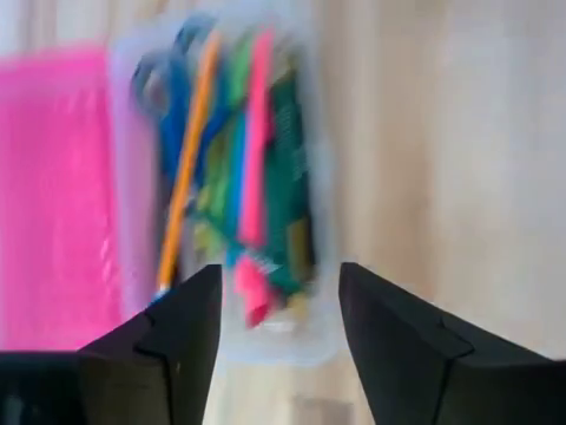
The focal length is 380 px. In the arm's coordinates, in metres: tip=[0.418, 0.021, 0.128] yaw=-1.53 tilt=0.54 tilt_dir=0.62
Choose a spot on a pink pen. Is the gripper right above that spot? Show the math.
Pink pen: pixel (254, 294)
Where the gripper would land: (331, 268)
Offset right in the image ≈ -0.045 m
Offset up in the image ≈ -0.016 m
Image right, in the arm's axes = (cos(yaw), sin(yaw)) = (cos(-1.53), sin(-1.53)) = (0.041, -0.999)
Image up, in the arm's axes = (-sin(yaw), cos(yaw)) = (0.999, 0.041)
Move = offset right · image right + offset up · image up = -0.045 · (0.041, -0.999) + (-0.016) · (0.999, 0.041) = (-0.018, 0.044) m
New position = tip + move = (0.418, 0.021) + (-0.018, 0.044) = (0.400, 0.065) m
Length of the move = √((-0.018)² + 0.044²) = 0.048 m
Lined up (within 0.02 m)? 0.048 ≥ 0.02, so no
